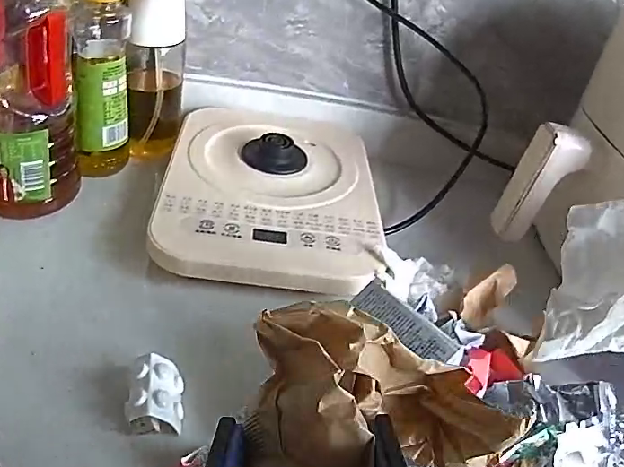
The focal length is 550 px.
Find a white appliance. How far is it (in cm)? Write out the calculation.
Position in the image: (264, 199)
Opposite edges: (162, 186), (379, 215)
Apparent span = √((379 - 162)² + (215 - 186)²) = 219 px
Physical span ≈ 16.8 cm
Depth = focal length · physical span / apparent span = 550 · 16.8 / 219 = 42.2 cm
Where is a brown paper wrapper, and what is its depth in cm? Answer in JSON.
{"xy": [338, 365], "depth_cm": 12.8}
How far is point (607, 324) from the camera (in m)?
0.191
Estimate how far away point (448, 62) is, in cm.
49.4
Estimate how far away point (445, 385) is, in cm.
13.8
